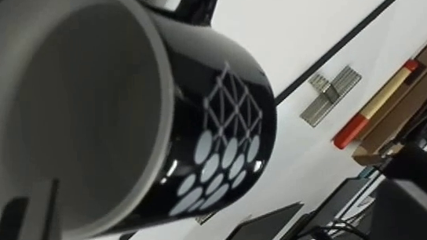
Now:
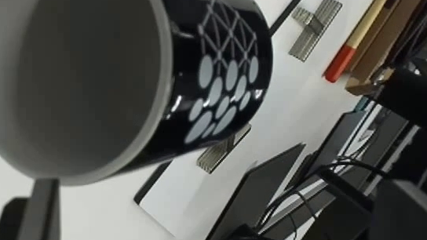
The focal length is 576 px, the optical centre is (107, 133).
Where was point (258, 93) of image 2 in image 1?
[258, 165]
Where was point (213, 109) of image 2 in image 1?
[204, 185]
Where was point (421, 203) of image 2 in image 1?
on the gripper
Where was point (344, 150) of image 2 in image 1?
[342, 214]
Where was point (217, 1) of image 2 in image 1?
[228, 73]
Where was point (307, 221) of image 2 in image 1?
out of view
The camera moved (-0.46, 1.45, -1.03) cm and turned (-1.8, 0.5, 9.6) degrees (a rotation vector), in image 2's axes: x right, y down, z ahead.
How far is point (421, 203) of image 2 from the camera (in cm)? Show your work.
In image 1: it moves with the camera, so can't triangulate
Estimated depth ≈ 14.2 cm
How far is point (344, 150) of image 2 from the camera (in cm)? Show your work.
In image 1: (342, 214)
Lens distortion: small
Corrected for the turn = (342, 214) rotated by (1.8, -0.5, -9.6) degrees = (344, 156)
Shift in y = 156 - 150 = 6 px, too small to triangulate
Estimated depth ≈ 136.4 cm
